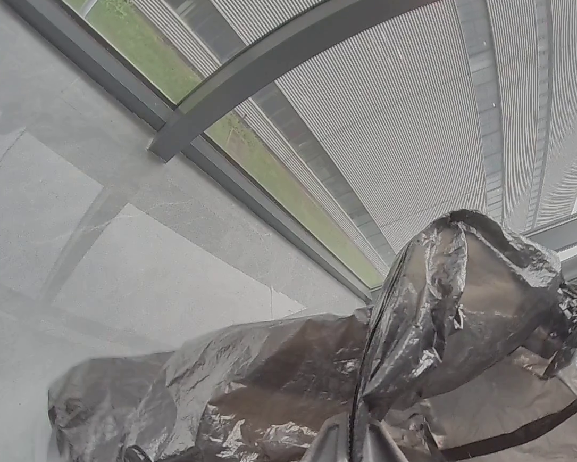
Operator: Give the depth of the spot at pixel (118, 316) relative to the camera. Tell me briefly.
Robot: Estimated at 46.5cm.
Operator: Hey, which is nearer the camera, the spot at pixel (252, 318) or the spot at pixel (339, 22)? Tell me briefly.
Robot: the spot at pixel (339, 22)
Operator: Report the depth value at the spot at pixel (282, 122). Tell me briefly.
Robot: The camera is 77.2cm from the spot at pixel (282, 122).
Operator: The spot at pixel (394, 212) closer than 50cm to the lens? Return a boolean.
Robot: false
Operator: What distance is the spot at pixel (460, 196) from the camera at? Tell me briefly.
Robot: 96.8cm or so.
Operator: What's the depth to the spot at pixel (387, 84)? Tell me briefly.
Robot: That's 66.6cm.
